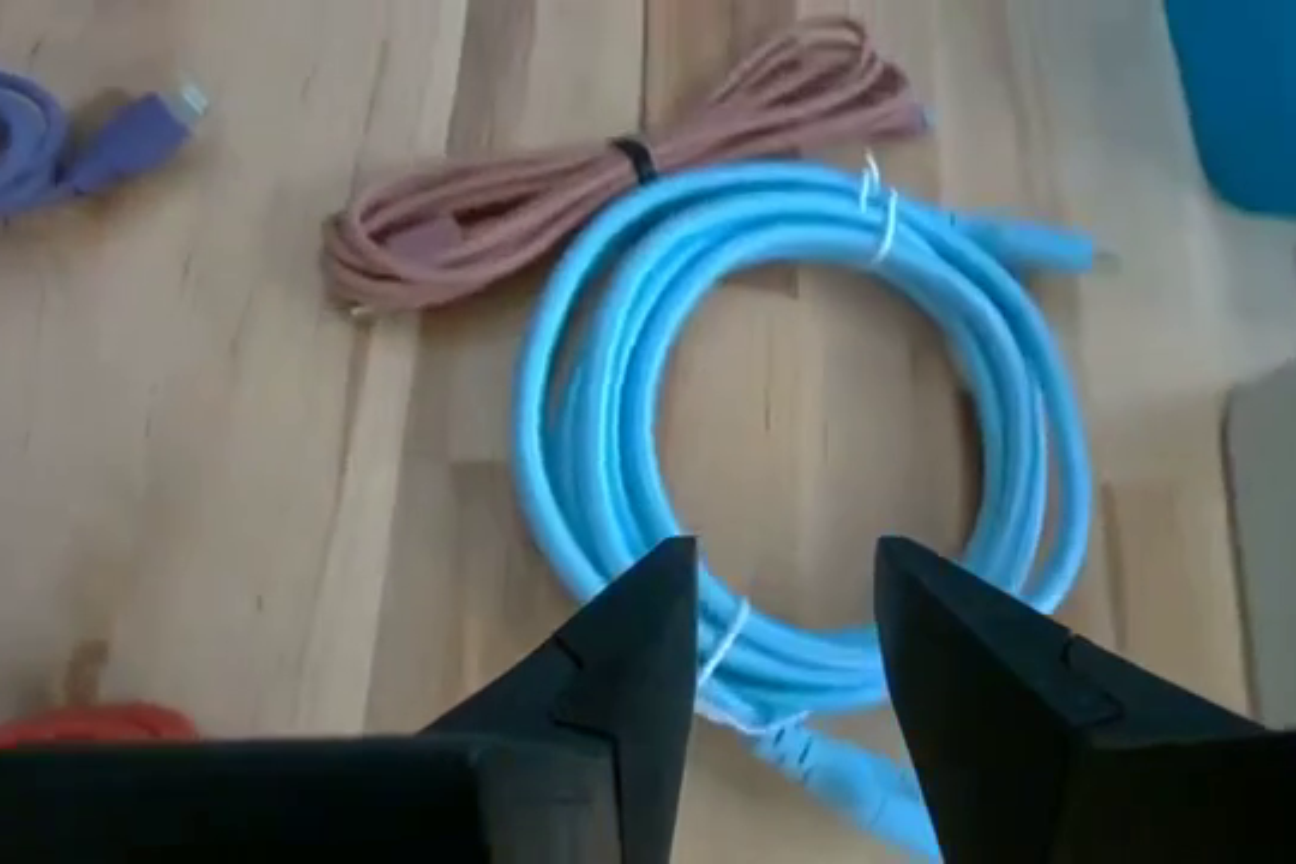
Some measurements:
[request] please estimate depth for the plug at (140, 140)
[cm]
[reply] 15.3
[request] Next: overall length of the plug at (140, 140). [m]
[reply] 0.030
